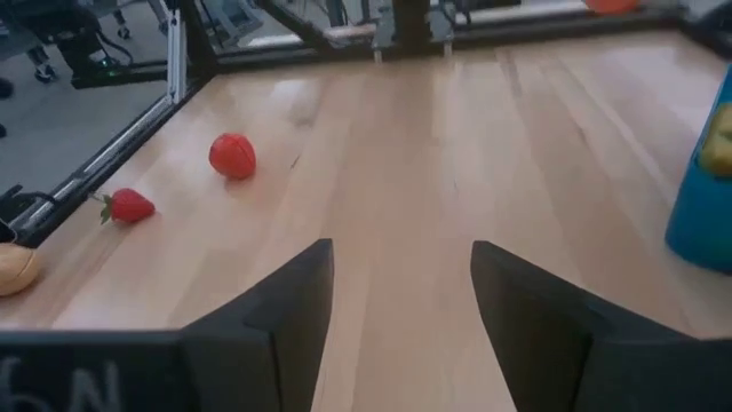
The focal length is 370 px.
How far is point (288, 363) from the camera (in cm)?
6.5
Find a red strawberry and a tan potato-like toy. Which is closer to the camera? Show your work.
Red strawberry: pixel (128, 207), depth ~ 35.0 cm
Tan potato-like toy: pixel (18, 258), depth ~ 30.0 cm
Comparison: 30.0 < 35.0
Closer to the camera: tan potato-like toy
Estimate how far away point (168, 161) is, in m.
0.447
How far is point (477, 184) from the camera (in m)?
0.330
